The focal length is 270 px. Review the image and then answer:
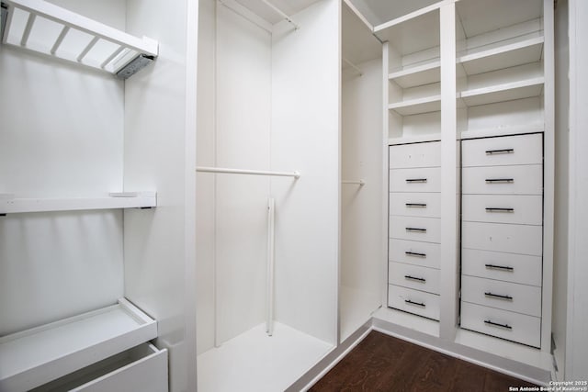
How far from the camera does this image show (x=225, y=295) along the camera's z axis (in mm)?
1694

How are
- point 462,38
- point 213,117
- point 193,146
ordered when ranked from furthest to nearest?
1. point 462,38
2. point 213,117
3. point 193,146

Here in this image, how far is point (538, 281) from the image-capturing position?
1.64m

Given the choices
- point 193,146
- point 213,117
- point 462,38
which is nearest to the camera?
point 193,146

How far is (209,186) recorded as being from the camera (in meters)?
1.59

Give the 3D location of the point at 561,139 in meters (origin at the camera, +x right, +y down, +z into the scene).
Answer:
(1.53, -0.32, 1.54)

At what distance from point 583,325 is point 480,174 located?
0.98 metres

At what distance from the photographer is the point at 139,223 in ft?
3.95

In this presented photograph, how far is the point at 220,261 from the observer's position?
1669 mm

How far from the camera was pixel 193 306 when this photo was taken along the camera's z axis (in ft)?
3.23

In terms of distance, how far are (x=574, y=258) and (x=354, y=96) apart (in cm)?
204

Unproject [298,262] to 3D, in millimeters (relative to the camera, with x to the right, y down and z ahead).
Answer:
(28, 442, 1808)

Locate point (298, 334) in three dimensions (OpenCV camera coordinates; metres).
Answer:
(0.03, 0.91, 1.77)

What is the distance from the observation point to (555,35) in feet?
5.36

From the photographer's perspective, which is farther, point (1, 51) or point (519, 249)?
point (519, 249)

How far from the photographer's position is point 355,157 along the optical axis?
8.68 ft

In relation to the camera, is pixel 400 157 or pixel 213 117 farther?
pixel 400 157

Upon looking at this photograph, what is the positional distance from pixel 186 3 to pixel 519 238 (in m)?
2.15

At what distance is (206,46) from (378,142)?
1.63 m

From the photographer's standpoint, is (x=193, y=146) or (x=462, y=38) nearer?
(x=193, y=146)

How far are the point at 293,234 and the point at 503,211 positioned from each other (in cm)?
137

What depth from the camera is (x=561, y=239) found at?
4.97 feet

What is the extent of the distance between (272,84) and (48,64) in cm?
122
